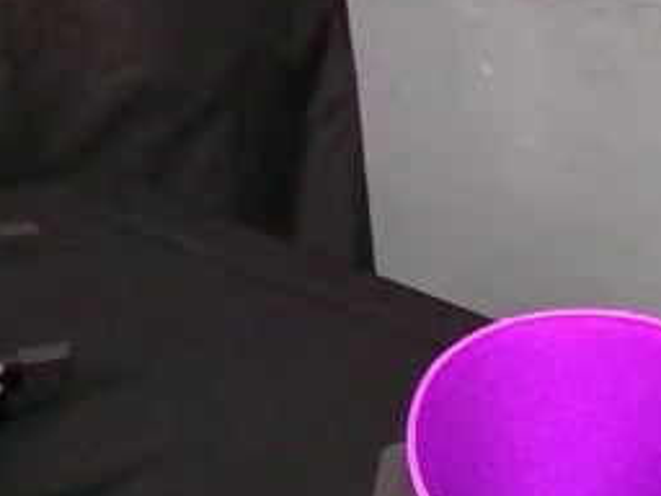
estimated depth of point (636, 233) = 86.4 centimetres.
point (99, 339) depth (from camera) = 65.1 centimetres.
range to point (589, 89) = 85.6 centimetres.
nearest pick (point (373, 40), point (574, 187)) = Point (574, 187).
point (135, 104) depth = 98.2 centimetres.
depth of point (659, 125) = 80.9 centimetres.
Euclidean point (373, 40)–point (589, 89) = 29.2 centimetres.
